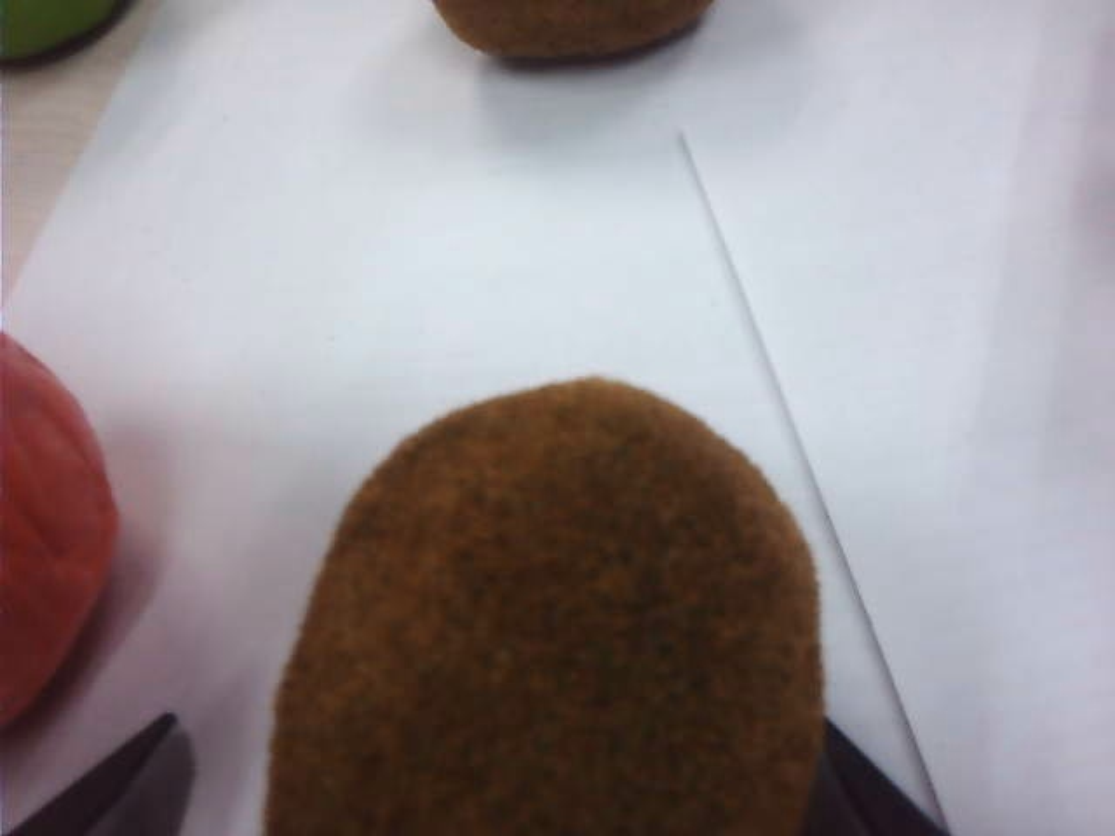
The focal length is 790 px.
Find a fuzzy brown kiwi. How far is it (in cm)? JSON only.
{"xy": [558, 627], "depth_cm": 7.2}
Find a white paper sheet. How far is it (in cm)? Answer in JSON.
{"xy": [434, 260], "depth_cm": 16.5}
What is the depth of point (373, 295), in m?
0.16
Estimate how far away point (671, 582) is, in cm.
7.4
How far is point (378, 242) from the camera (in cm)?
17.2
